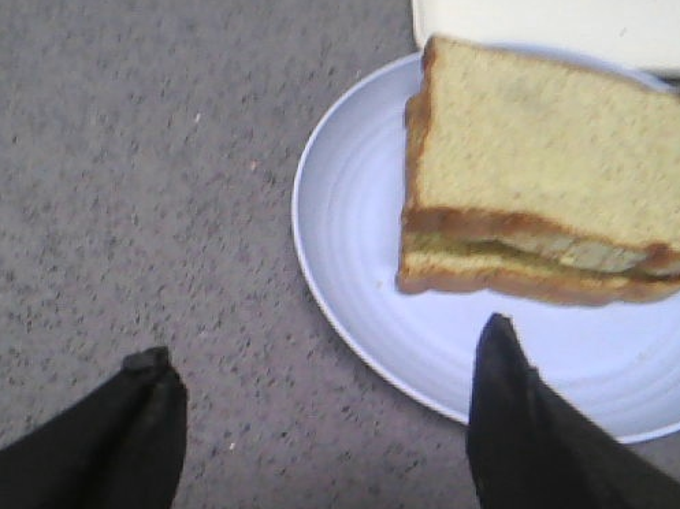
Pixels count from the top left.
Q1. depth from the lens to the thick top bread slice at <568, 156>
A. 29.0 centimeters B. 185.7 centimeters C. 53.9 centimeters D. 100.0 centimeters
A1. A. 29.0 centimeters

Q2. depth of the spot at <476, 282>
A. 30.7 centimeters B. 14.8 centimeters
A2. A. 30.7 centimeters

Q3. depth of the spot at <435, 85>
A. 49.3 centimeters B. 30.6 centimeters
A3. B. 30.6 centimeters

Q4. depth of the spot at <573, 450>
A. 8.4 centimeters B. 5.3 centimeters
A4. A. 8.4 centimeters

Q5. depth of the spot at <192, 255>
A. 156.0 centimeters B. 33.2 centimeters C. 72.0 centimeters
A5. B. 33.2 centimeters

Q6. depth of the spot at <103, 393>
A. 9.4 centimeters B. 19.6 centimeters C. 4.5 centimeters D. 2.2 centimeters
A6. A. 9.4 centimeters

